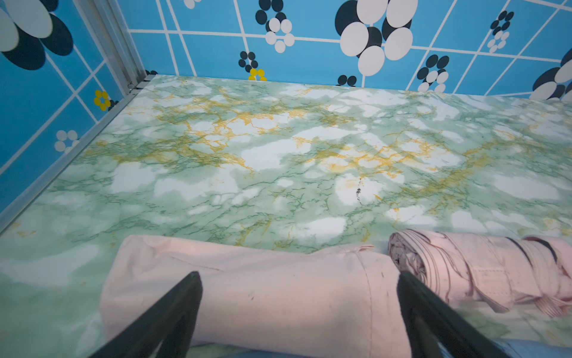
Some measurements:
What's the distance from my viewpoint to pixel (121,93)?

36.4 cm

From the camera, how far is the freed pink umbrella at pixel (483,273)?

14.1 cm

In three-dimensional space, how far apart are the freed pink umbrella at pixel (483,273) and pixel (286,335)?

14.1 cm

